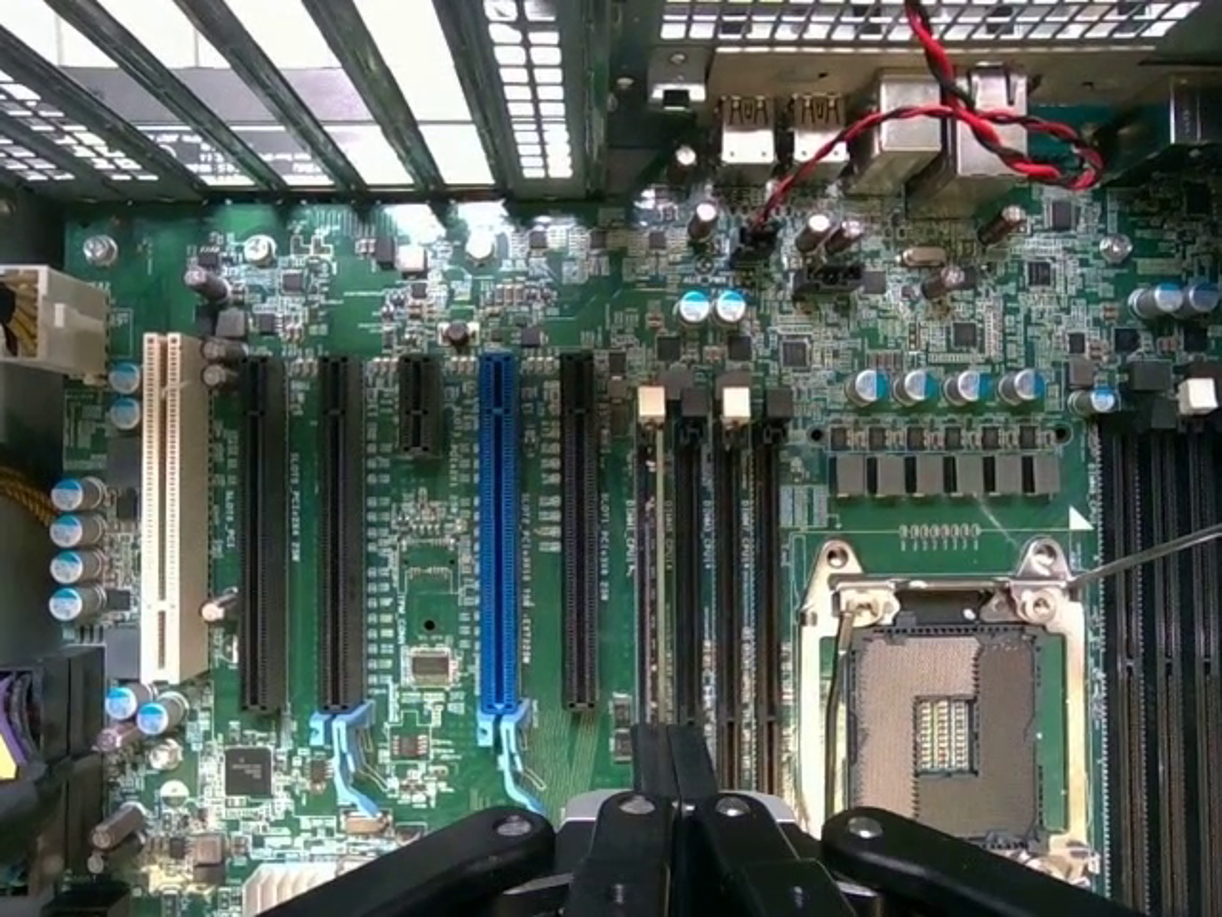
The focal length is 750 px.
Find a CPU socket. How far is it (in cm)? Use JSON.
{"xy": [949, 717], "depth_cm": 19.6}
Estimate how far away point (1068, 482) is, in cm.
19.9
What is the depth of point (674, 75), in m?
0.17
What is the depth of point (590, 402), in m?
0.19
